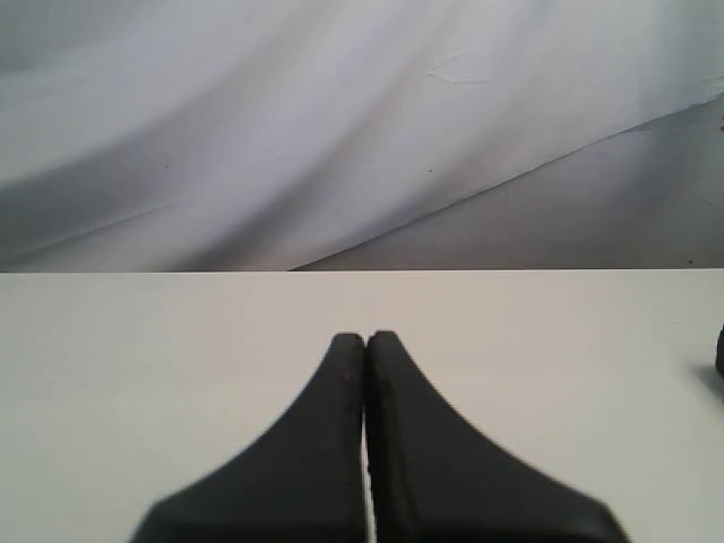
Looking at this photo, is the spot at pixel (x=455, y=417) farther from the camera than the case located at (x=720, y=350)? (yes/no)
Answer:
No
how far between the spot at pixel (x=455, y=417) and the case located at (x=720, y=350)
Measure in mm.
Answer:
457 millimeters
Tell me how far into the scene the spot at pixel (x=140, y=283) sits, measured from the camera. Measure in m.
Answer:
0.692 meters
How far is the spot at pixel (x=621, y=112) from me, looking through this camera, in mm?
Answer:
979 millimeters
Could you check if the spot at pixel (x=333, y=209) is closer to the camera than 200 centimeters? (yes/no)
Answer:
Yes
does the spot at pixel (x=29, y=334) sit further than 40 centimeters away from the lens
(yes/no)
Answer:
Yes
